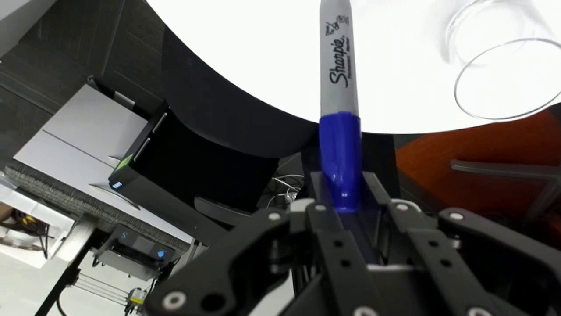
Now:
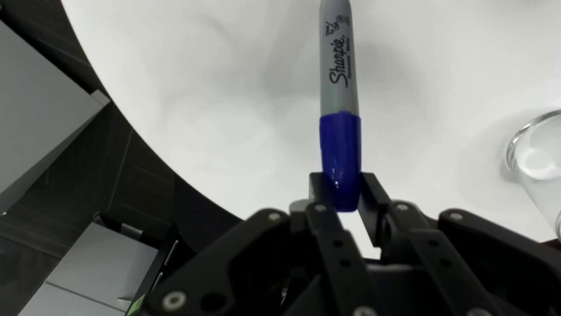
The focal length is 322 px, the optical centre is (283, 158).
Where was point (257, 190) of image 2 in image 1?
[227, 40]
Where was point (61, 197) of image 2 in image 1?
[54, 54]
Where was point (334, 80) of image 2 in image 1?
moved
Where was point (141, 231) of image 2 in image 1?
[133, 102]
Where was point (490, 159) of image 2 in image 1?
[434, 36]
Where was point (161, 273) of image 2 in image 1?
[148, 138]
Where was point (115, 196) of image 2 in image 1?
[109, 62]
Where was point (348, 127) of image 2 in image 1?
moved
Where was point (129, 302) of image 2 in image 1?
[118, 160]
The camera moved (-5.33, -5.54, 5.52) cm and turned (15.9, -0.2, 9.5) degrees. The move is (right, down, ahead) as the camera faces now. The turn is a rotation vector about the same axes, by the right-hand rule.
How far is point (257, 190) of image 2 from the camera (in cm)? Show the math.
Same point in image 1: (227, 40)
Lens distortion: small
With the camera's turn undone = (227, 40) rotated by (-15.9, 0.2, -9.5) degrees = (221, 144)
Parallax in y = 144 − 190 = -46 px
Pixels from centre = 144 − 158 = -14 px
Depth = (focal length × move down − pixels from centre × move ahead) ÷ parallax = (322 × (-5.54) − (-14) × 5.52) ÷ (-46) = (-1783.88 − (-77.28)) ÷ (-46) = -1706.6 ÷ (-46) = 37.1 cm
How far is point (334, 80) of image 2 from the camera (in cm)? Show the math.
Same point in image 1: it moved, so can't triangulate
Depth by eye ≈ 17.5 cm
